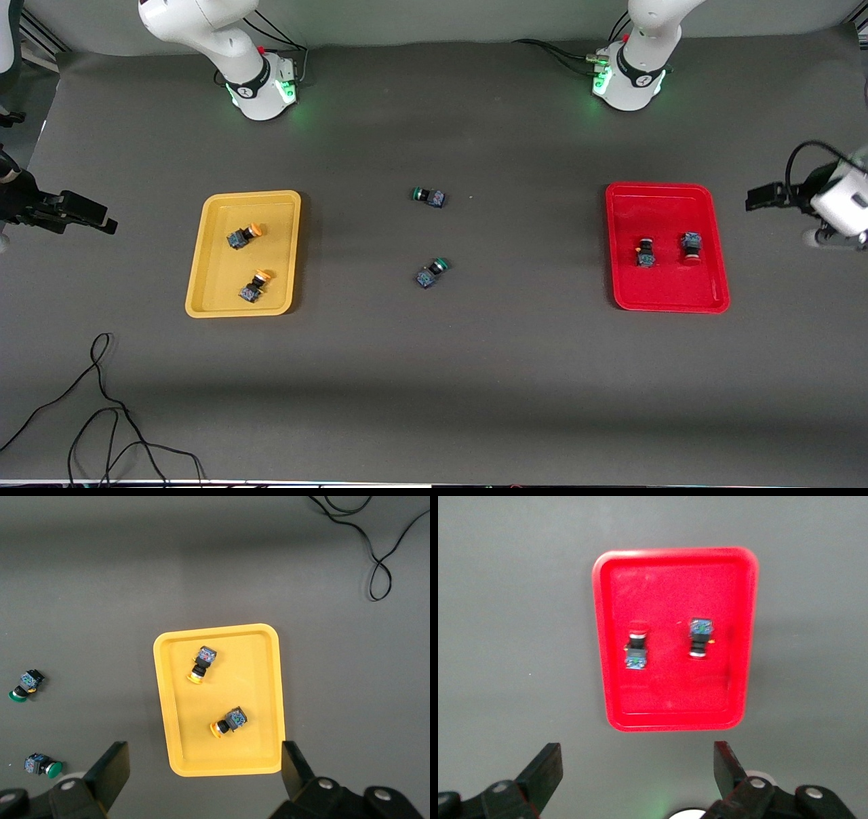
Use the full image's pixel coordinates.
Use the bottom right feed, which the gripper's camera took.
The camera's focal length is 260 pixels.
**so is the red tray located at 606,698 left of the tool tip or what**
Yes.

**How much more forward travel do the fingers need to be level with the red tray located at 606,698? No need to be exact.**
Approximately 13 inches.

